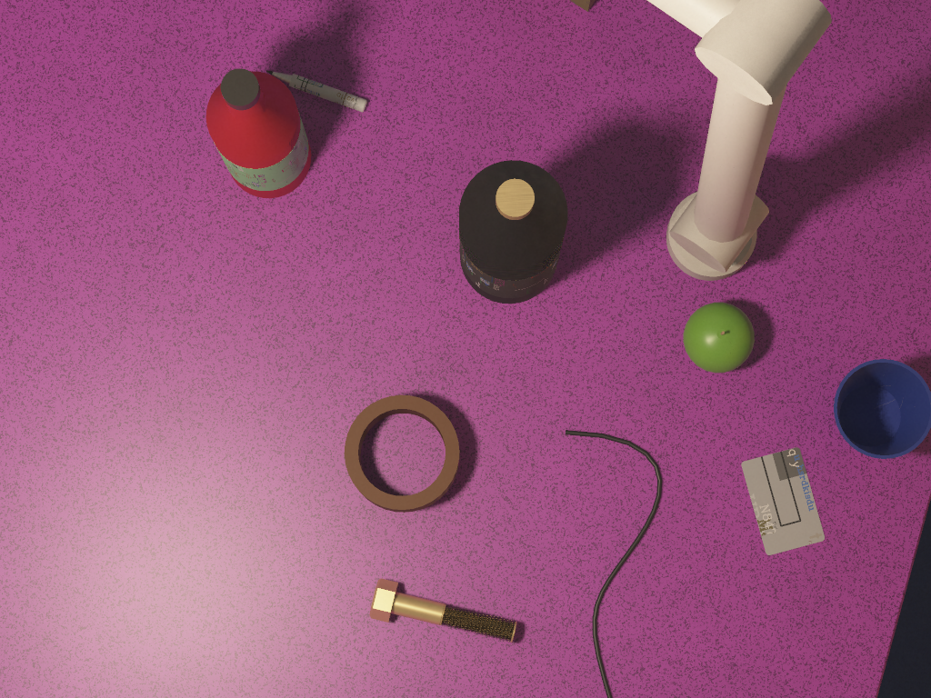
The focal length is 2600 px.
* **direct distance the cup @ x=883, y=408–the surface at x=704, y=251:** 0.24 m
* **sensor-to-surface at x=368, y=417 distance:** 2.26 m
* **lens-to-surface at x=303, y=633 distance:** 2.29 m
* **the marker @ x=322, y=91 camera range:** 2.33 m
* **the surface at x=730, y=144 vs the surface at x=609, y=34 nearer:** the surface at x=730, y=144
* **the surface at x=749, y=242 observed depth:** 2.29 m
